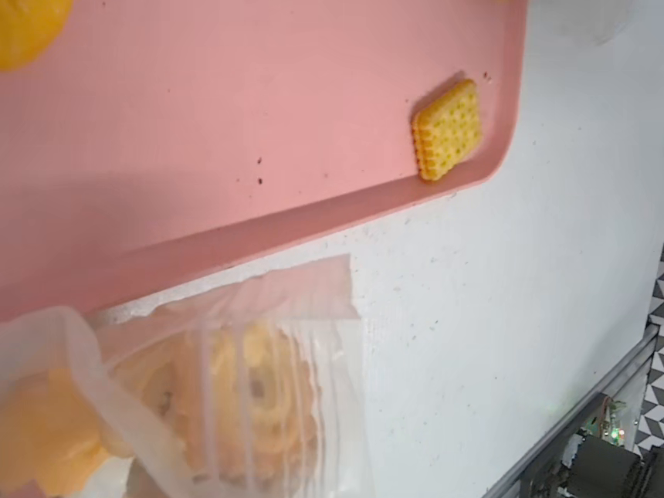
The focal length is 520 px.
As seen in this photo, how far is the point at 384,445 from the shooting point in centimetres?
30.7

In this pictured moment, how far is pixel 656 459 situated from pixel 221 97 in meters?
0.495

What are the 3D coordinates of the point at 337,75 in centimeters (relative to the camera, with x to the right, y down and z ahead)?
(0.2, -6.6, 21.7)

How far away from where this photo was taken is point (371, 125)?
0.239m

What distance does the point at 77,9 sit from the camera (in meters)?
0.142

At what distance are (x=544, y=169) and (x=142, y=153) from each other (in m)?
0.310

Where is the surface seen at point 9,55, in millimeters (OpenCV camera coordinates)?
(-75, -42, 120)

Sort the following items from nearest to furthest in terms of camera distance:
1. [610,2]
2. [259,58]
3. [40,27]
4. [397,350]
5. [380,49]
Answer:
[40,27]
[259,58]
[380,49]
[397,350]
[610,2]

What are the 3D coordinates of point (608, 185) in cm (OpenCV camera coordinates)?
(25.1, -5.3, 49.0)

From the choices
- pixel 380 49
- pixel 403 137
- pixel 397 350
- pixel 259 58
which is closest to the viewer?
pixel 259 58

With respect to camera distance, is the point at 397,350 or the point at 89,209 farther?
the point at 397,350

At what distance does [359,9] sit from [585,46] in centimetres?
24.6

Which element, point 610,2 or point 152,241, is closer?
point 152,241

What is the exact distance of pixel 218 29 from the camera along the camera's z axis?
0.571 ft

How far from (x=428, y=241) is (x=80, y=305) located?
0.195 m

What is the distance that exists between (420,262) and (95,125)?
19.1 centimetres

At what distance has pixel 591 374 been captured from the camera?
0.580m

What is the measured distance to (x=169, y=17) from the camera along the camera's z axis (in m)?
0.161

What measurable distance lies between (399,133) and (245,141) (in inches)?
3.61

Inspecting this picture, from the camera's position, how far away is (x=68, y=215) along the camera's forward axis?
5.93 inches

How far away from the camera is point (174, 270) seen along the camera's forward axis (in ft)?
0.570

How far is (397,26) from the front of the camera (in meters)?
0.238

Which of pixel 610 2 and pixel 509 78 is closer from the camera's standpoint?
pixel 509 78
